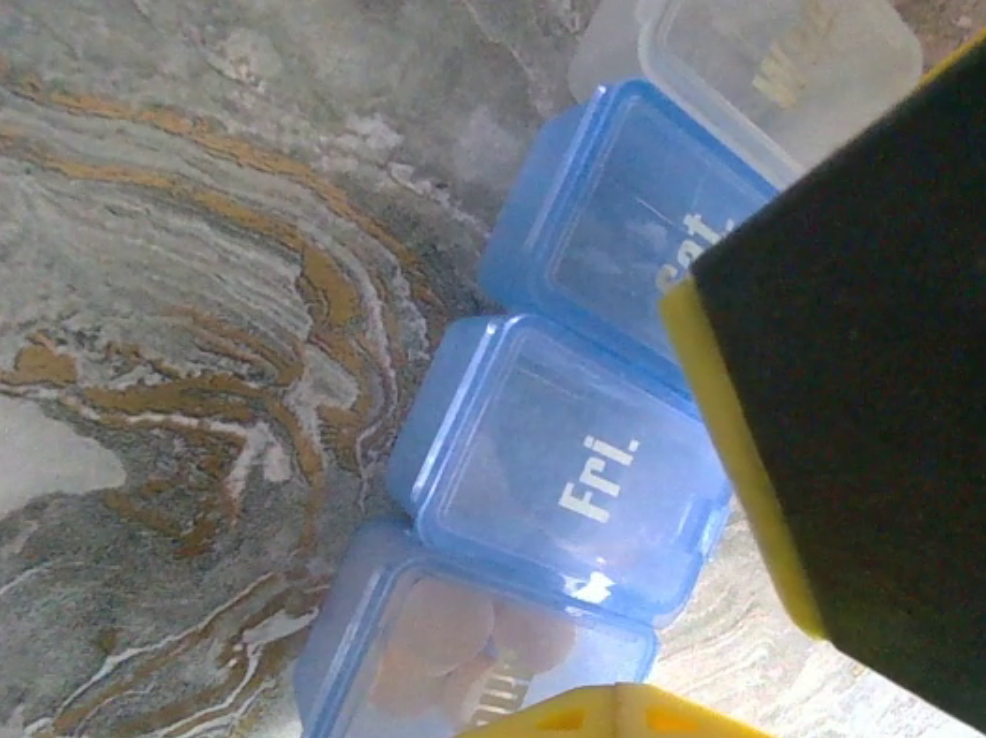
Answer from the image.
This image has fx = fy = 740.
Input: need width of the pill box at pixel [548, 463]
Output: 28 millimeters
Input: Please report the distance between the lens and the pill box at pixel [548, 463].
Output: 84 millimeters
